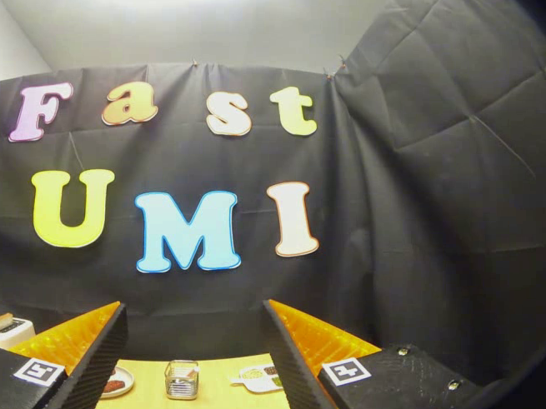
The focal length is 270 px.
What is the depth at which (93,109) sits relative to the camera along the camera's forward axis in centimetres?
86.0

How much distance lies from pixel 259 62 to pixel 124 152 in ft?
6.901

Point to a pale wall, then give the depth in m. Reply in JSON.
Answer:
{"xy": [189, 37], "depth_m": 2.004}

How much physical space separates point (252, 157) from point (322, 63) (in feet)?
6.745

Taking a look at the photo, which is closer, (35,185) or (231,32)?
(35,185)

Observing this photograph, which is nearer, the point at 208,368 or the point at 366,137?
the point at 208,368

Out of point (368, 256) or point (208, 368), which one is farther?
point (368, 256)

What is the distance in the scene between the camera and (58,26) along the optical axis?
1480 millimetres

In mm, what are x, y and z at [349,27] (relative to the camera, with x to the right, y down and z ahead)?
(838, -1749, 1890)

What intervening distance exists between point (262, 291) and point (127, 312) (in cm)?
43.8

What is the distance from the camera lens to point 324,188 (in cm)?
103.3

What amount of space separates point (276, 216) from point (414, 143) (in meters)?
0.542

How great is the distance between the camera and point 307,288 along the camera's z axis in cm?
90.2

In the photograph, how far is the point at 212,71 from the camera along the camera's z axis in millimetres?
1080

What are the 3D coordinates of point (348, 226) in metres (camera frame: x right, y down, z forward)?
(0.285, 0.095, 0.996)

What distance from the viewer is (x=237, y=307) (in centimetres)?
81.0

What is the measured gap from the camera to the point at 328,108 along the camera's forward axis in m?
1.176

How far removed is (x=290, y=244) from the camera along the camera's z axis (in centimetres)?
92.1
